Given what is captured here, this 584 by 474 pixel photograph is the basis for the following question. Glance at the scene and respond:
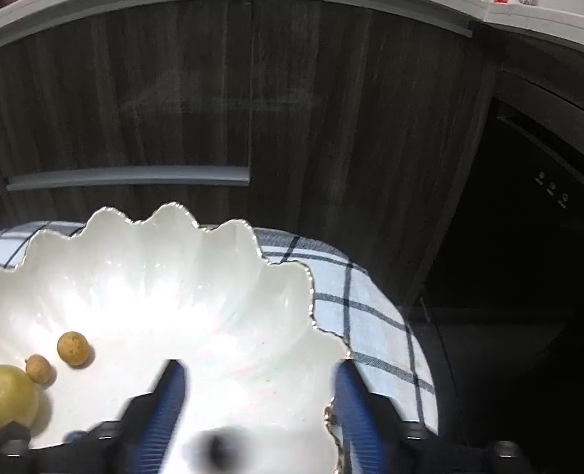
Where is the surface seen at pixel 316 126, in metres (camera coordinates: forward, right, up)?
(0.544, 0.043, 0.189)

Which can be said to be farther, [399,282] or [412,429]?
[399,282]

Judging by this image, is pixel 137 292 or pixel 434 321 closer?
pixel 137 292

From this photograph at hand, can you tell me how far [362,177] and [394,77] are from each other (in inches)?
7.77

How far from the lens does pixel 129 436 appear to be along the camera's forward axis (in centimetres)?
6.5

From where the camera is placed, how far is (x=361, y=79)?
0.491 metres

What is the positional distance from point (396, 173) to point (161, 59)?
0.457 m

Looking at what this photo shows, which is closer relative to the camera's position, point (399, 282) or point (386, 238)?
point (386, 238)

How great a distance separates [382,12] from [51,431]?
636mm

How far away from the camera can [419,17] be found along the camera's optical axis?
0.419 meters

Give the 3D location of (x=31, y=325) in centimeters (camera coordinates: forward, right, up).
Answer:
(20.3, -21.2, -6.6)

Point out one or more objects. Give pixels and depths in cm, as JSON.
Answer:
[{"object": "larger tan longan", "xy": [73, 348], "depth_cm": 18.8}, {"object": "checked cloth", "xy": [379, 304], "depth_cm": 28.5}, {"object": "white scalloped bowl", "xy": [148, 256], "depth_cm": 25.3}, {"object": "yellow-green round fruit", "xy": [5, 393], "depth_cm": 12.9}, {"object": "dark blurred berry", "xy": [217, 450], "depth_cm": 16.6}]

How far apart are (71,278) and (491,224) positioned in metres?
0.572

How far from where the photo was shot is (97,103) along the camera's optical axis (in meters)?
0.489

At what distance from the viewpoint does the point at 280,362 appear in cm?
19.4

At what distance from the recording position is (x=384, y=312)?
0.279m

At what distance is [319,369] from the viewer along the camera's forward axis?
169 millimetres

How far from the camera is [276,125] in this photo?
0.541 m
